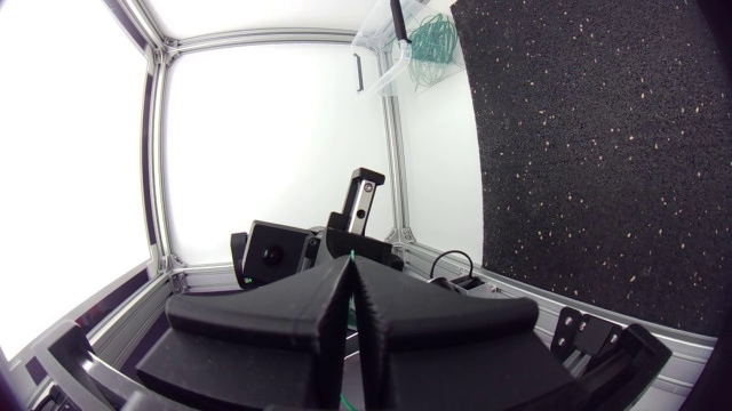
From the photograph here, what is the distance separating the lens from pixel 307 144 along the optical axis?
762 mm

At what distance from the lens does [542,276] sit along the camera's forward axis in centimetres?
33.7

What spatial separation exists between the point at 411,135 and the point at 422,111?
0.313ft

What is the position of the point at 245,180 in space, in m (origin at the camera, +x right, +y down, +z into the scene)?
(-0.320, -0.034, 0.711)

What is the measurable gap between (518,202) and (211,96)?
83.7cm

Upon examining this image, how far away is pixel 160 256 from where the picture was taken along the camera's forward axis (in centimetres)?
59.5

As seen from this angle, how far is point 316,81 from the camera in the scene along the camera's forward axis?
764 mm

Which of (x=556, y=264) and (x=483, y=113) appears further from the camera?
(x=483, y=113)

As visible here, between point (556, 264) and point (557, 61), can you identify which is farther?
point (556, 264)

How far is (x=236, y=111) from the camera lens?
2.279 feet

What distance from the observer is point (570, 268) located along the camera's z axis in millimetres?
283

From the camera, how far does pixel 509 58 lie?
0.352 meters

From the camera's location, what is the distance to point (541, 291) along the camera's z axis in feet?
1.081

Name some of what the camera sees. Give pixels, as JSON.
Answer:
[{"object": "clear plastic bin", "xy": [383, 51]}]

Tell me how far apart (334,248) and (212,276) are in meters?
0.669

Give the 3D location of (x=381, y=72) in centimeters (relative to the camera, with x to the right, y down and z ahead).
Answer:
(8.8, -40.4, 80.5)

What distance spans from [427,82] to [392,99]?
22.2 cm
